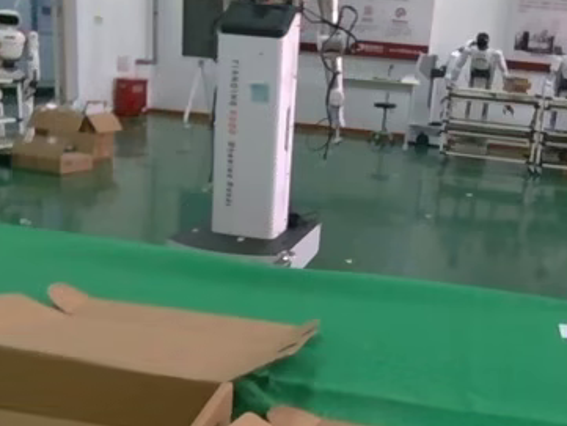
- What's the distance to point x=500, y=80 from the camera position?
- about 5.84 m
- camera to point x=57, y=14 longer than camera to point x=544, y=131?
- yes
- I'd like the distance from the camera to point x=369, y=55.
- about 6.58 m
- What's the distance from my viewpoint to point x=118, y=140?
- about 6.25 m
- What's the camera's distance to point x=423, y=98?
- about 6.33 m
